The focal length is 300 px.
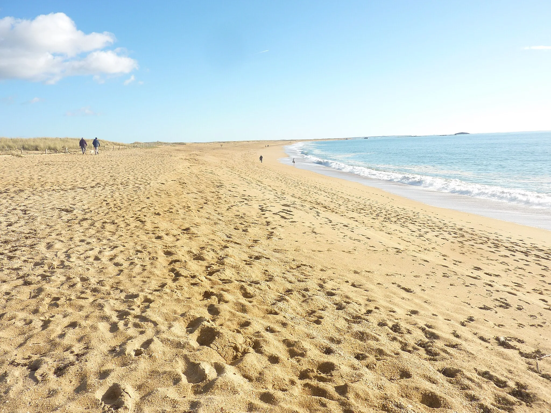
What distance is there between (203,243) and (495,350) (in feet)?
16.8

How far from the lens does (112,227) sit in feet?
22.4

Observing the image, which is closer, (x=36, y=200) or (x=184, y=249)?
(x=184, y=249)

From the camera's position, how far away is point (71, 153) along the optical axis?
86.3 feet

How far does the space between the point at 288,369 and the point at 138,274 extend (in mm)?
2952

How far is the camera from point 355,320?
403 cm

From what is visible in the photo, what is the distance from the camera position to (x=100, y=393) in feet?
8.21

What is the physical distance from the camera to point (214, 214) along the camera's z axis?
8.71 metres

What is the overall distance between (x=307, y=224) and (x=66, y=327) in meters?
6.24

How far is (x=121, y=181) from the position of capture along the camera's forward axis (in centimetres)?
1243

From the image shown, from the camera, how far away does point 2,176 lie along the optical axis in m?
12.4

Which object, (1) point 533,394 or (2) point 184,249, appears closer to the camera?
(1) point 533,394

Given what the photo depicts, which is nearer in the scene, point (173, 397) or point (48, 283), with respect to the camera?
point (173, 397)

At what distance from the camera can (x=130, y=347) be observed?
3.06 meters

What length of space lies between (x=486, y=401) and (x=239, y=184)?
40.1 feet

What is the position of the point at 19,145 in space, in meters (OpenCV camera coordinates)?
(-24.80, -5.93, 28.88)

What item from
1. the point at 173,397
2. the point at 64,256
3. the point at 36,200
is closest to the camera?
the point at 173,397

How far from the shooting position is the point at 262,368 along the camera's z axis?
9.68 feet

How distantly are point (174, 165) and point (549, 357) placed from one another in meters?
18.4

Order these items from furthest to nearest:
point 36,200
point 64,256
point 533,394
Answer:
point 36,200 > point 64,256 > point 533,394

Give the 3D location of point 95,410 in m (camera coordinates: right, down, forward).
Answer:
(-1.41, 1.60, 2.34)

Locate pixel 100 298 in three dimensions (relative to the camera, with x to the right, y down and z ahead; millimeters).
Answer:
(-2347, 1234, 3992)

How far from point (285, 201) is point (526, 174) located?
2483cm
